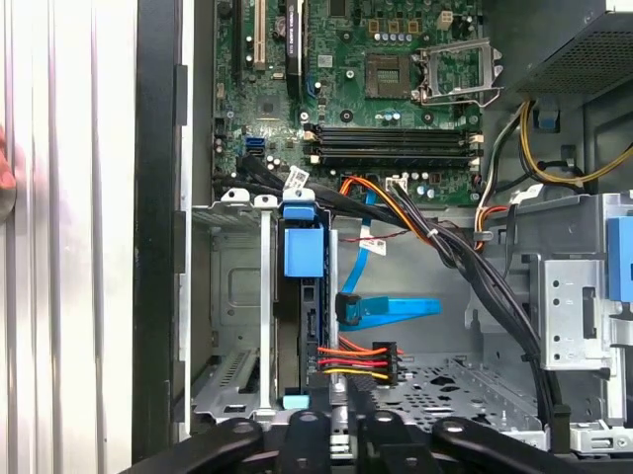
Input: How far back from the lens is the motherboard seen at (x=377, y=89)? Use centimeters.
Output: 35.7 cm
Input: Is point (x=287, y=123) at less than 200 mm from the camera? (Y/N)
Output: N
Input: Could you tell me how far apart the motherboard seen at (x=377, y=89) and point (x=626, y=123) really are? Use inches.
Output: 8.5 in
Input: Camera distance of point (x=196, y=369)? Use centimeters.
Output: 28.7 cm
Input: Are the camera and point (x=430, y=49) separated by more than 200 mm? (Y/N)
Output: Y
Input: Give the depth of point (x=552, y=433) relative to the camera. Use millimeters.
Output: 220 mm
